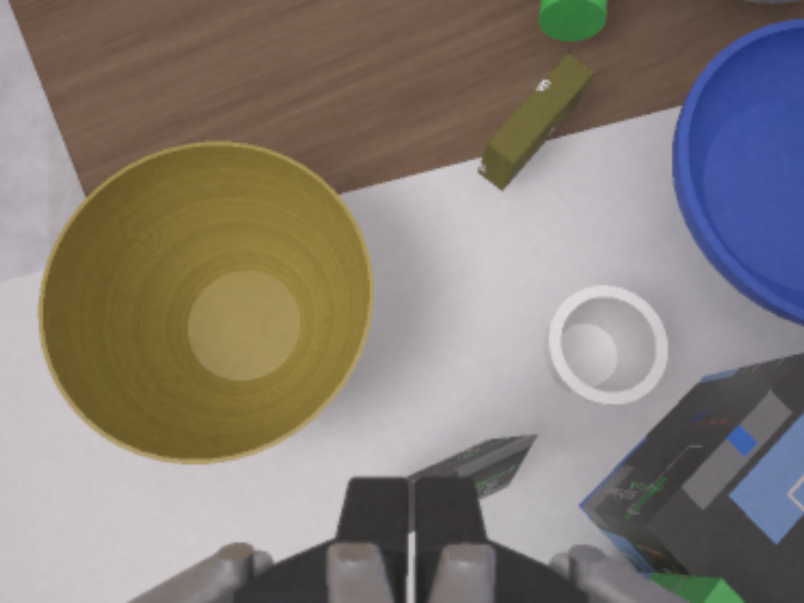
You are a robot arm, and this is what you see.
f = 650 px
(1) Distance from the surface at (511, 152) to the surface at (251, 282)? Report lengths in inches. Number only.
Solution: 5.0
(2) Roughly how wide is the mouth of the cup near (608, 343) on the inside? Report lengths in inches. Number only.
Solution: 1.5
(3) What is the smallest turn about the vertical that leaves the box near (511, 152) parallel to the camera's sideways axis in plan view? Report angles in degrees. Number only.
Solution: 50
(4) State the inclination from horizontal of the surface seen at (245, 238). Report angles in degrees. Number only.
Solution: 51
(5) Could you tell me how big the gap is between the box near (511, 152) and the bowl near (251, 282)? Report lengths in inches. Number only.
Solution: 2.9
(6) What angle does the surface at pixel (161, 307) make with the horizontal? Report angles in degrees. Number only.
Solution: 50
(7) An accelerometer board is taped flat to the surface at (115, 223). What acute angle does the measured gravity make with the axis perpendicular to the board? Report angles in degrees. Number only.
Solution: 71
